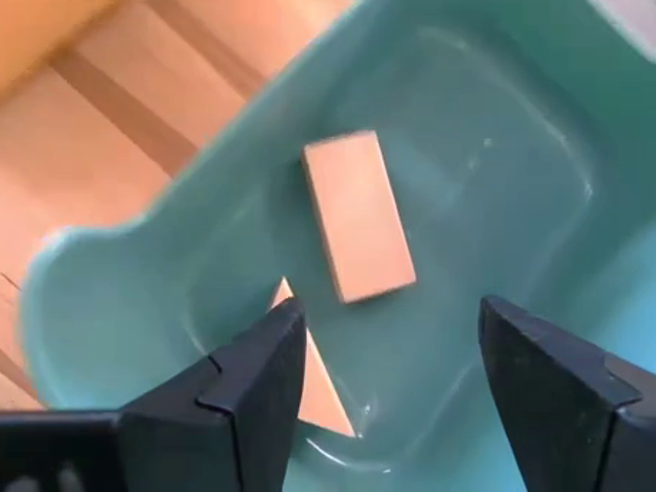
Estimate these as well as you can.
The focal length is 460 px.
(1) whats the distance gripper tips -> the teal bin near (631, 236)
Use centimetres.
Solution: roughly 12.8 cm
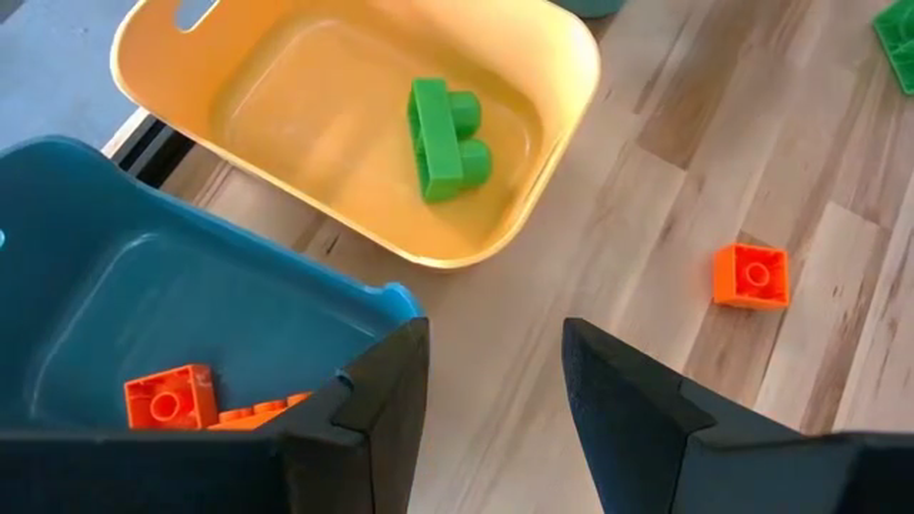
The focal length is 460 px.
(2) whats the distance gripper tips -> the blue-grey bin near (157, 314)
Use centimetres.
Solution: roughly 22.5 cm
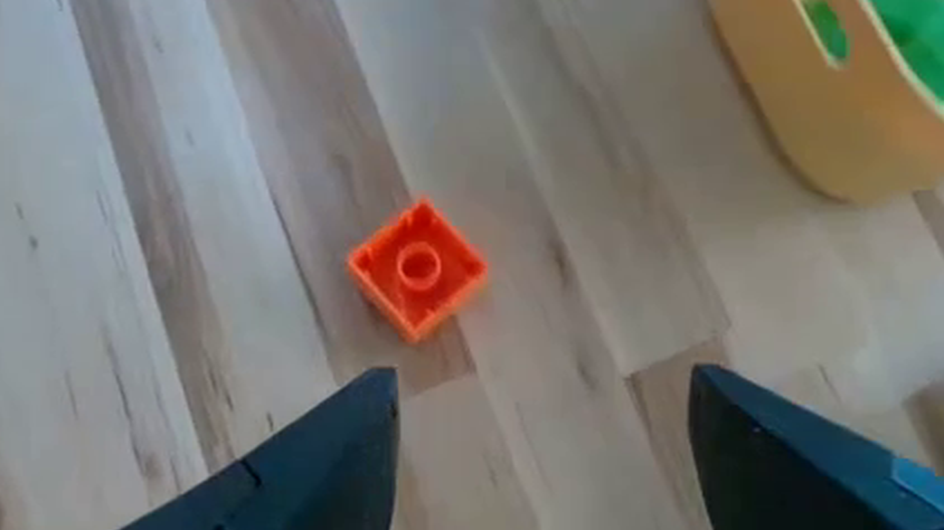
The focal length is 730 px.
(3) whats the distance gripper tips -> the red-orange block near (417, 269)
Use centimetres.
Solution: roughly 12.1 cm
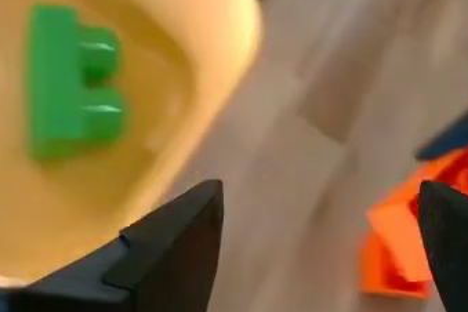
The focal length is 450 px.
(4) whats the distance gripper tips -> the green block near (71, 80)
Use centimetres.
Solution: roughly 13.9 cm
